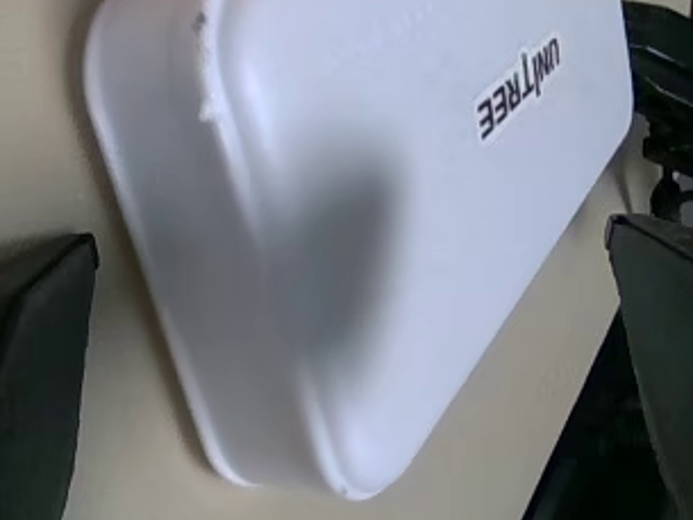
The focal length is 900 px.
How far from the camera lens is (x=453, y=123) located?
173mm

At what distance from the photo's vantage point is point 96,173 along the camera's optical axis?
142 millimetres

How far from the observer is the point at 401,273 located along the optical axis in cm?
15.8

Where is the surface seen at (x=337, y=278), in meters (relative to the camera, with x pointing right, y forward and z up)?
(-0.002, 0.142, -0.003)

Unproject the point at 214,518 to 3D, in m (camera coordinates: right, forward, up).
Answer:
(-0.024, 0.163, -0.047)

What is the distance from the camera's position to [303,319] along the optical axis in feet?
0.448

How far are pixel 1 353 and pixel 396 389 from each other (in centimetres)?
8.0

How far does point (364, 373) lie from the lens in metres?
0.149

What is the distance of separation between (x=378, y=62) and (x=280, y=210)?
3.6 centimetres

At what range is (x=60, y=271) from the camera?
115 millimetres

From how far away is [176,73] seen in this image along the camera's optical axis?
123 mm

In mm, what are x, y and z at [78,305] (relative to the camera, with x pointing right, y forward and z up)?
(-36, 119, -6)

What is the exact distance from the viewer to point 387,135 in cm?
15.2

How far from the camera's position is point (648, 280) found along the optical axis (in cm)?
11.6
